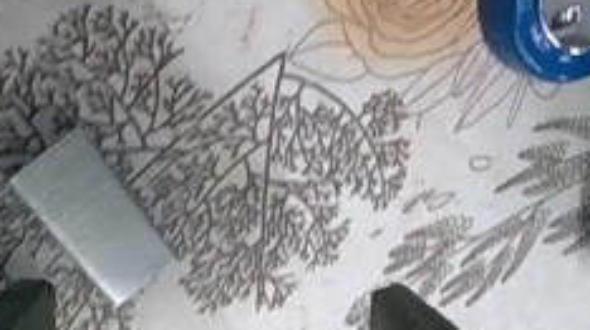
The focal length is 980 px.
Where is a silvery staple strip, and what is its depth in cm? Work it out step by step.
Pixel: (69, 190)
Endpoints: (63, 244), (127, 195)
Size in pixels = √((127 − 63)² + (244 − 195)²) = 81 px
Real size ≈ 1.2 cm
Distance from the camera = focal length × real size ÷ size in pixels = 980 × 1.2 ÷ 81 = 14.5 cm
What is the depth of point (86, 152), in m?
0.141
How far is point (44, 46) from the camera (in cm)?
13.4
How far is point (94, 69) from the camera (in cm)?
13.9
